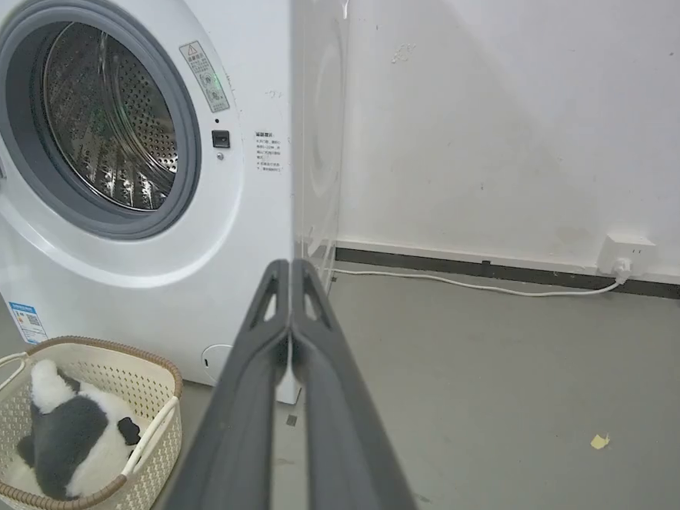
Input: Distance of the spot at pixel (25, 371) relative to the spot at pixel (518, 245)? Report lengths in cm. Digits only.
Output: 110.3
Input: The spot at pixel (518, 245) and the spot at pixel (25, 371): which of them is farther from the lens?
Output: spot at pixel (518, 245)
Input: How far is the spot at pixel (199, 288) from me, looking through this camera? Report lengths in cm. Digits only.
Output: 56.0
Input: How far does the spot at pixel (638, 365) lie from the point of view of this shot? Report lengths in cm. Digits only.
Output: 84.0
Input: I'm trying to figure out if the spot at pixel (396, 259) or the spot at pixel (134, 299) is closer to the camera. Which?
Output: spot at pixel (134, 299)
Input: How far apart, point to point, are the spot at pixel (396, 259) and the spot at pixel (199, 288)? Report lengths in cm. Digits only.
Output: 65.6
Input: What distance is the spot at pixel (239, 44) from the camera at? Report lengths in cm. Digits only.
Output: 38.7
Input: Roughly how far is the spot at pixel (638, 365) from the spot at pixel (134, 299) in the actual scene? Report lengths in cm. Digits only.
Output: 98.9
